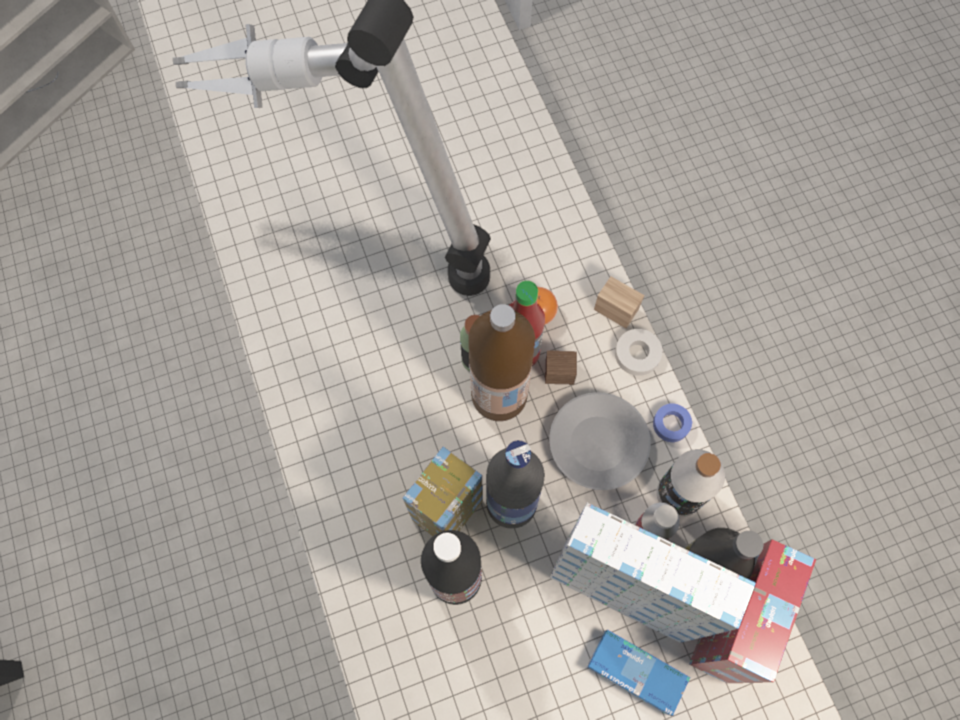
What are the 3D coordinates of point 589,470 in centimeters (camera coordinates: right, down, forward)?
(16.5, 16.6, 133.5)

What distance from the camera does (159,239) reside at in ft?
7.212

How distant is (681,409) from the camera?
1.353 meters

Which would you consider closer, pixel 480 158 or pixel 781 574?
pixel 781 574

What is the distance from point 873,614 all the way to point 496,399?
1120mm

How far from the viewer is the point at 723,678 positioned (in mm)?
1204

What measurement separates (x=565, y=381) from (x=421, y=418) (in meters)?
0.230

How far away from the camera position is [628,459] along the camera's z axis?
4.388 ft

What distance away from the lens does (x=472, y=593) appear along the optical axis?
1.217m

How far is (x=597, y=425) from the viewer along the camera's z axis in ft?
4.464

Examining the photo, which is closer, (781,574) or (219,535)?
(781,574)

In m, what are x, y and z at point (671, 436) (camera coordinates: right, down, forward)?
(0.288, 0.115, 1.338)

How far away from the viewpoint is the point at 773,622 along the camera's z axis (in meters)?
1.056

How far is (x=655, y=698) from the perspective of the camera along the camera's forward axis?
3.925 feet

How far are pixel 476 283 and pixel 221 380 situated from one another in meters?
0.903

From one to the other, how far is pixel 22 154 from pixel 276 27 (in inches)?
40.90

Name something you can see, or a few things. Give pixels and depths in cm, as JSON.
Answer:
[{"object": "bottle", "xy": [514, 485], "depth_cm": 110.8}]
